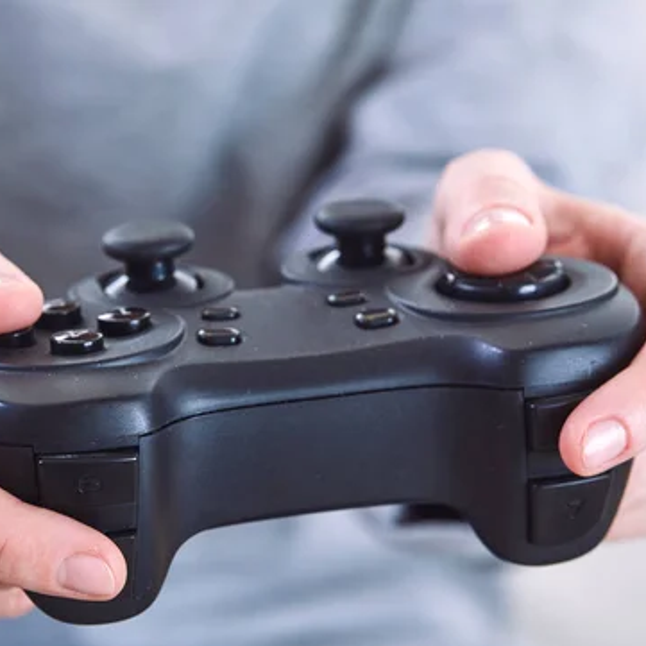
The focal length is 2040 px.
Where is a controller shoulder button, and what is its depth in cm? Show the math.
Location: (92, 489)
Opposite edges: (38, 475), (136, 500)
Size in the image = sqrt((136 - 38)**2 + (500 - 475)**2) = 101 px
Physical size ~ 2.0 cm
Distance = focal length * physical size / size in the image = 2040 * 2.0 / 101 = 40.4 cm
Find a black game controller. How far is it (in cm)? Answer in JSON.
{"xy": [290, 394], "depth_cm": 41.6}
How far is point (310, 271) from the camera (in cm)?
46.7
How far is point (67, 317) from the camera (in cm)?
42.7
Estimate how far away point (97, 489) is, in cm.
39.8
